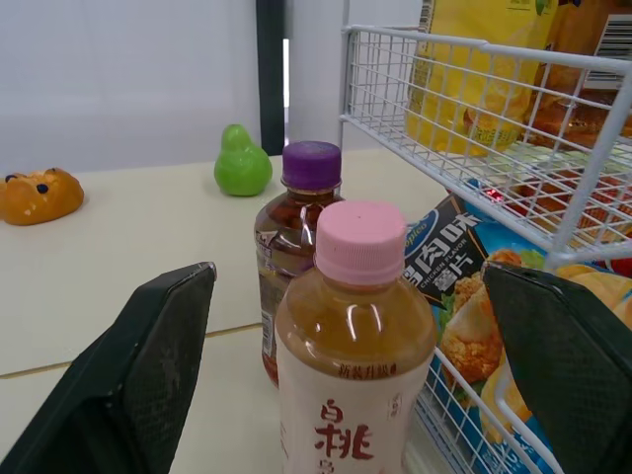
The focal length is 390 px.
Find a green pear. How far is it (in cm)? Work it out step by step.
Pixel: (242, 165)
Endpoints: (237, 195), (250, 139)
Apparent size = √((250 − 237)² + (195 − 139)²) = 57 px
Real size ≈ 7.2 cm
Depth = focal length × real size / apparent size = 390 × 7.2 / 57 = 49.3 cm
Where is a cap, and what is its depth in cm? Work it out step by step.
Pixel: (360, 234)
Endpoints: (316, 240), (403, 245)
Apparent size = √((403 − 316)² + (245 − 240)²) = 87 px
Real size ≈ 2.8 cm
Depth = focal length × real size / apparent size = 390 × 2.8 / 87 = 12.6 cm
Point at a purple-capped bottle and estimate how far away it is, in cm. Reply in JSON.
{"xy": [286, 221], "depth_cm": 19.9}
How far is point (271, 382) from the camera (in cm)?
25.4
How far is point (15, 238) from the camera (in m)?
0.403
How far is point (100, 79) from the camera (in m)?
0.643
